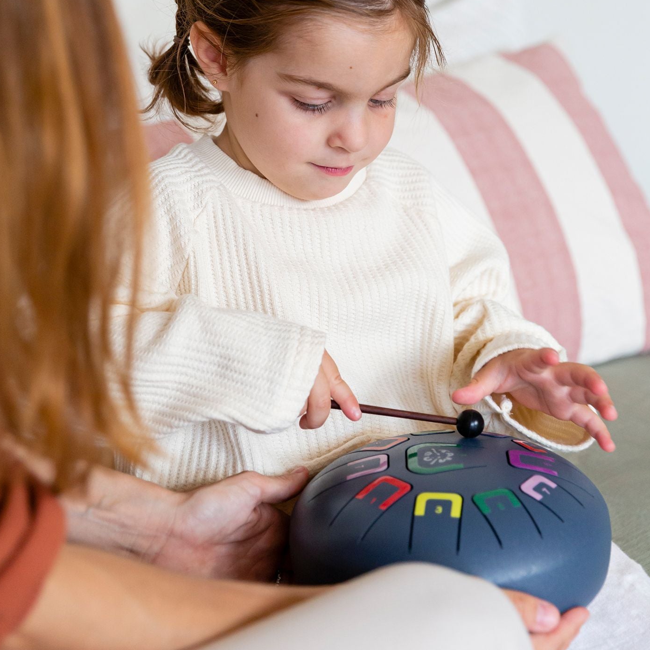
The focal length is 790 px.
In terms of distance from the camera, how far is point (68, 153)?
1.51ft

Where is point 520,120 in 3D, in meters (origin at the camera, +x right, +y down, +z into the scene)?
(0.34, -0.36, 1.39)

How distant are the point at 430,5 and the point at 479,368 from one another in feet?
3.23

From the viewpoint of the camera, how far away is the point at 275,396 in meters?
0.76

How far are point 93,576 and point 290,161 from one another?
522 millimetres

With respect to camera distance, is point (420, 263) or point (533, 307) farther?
point (533, 307)

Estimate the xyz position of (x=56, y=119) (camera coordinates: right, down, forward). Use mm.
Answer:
(-154, -118, 455)

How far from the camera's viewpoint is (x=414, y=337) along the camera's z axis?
38.4 inches

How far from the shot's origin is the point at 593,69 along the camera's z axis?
188 centimetres

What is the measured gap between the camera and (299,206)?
3.18 ft

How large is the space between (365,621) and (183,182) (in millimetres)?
579

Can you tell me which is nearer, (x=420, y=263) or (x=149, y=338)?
(x=149, y=338)

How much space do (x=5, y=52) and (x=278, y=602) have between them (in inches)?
16.2

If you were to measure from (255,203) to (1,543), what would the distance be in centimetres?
58

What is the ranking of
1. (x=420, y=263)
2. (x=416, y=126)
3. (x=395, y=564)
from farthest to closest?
(x=416, y=126), (x=420, y=263), (x=395, y=564)

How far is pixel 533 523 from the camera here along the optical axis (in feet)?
2.17

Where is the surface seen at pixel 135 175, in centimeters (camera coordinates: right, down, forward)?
(-12, -10, 51)

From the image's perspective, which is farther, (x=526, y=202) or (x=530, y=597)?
(x=526, y=202)

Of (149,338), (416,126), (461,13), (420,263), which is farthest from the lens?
(461,13)

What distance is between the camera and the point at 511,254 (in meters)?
1.31

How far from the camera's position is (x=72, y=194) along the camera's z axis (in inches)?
18.3

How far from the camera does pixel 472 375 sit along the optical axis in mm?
935

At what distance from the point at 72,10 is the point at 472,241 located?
2.36 feet
